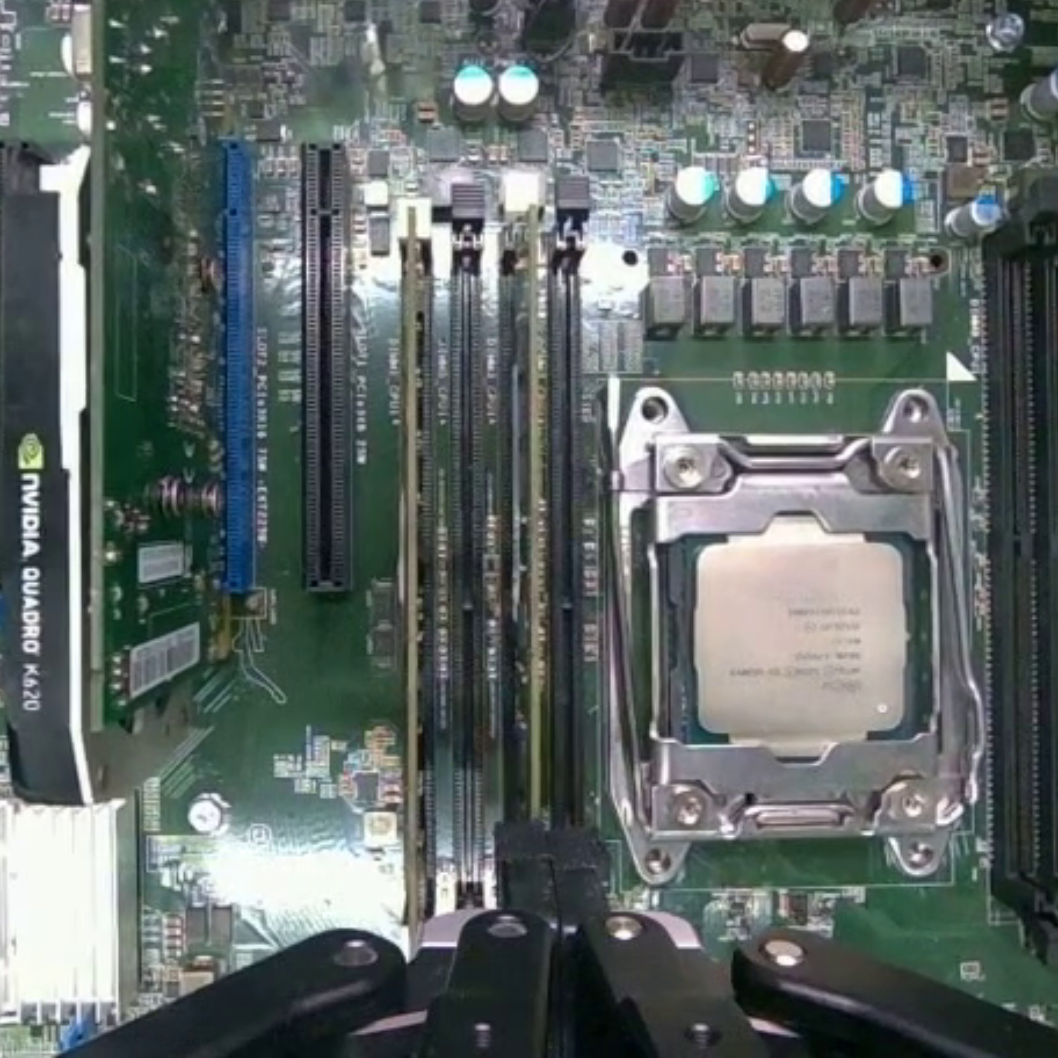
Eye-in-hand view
Q1. To pick up the processor socket, how wide is it across?
A1. About 45 mm

Q2. What's the camera's distance to the processor socket?
A2. About 187 mm

Q3. How far apart, point to point, are the black graphics card at (42, 527) and the processor socket at (801, 629)?
A3. About 141 mm

